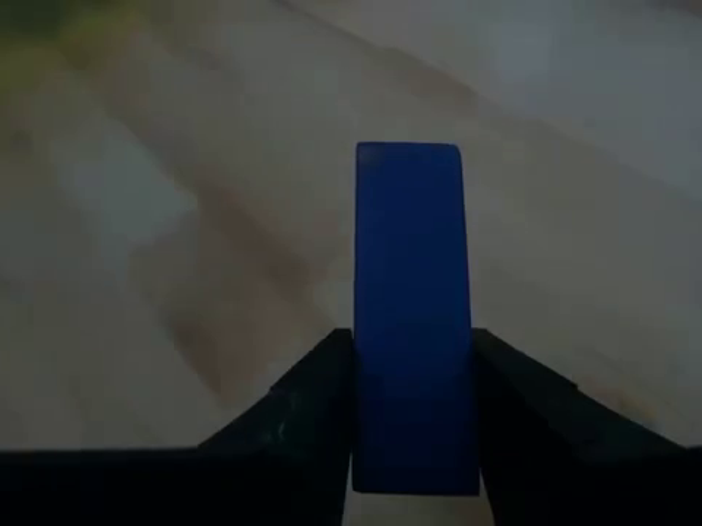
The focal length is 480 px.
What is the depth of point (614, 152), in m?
0.20
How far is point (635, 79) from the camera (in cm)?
21.4
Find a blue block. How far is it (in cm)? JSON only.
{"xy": [414, 458], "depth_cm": 8.4}
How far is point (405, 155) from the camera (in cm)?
10.1
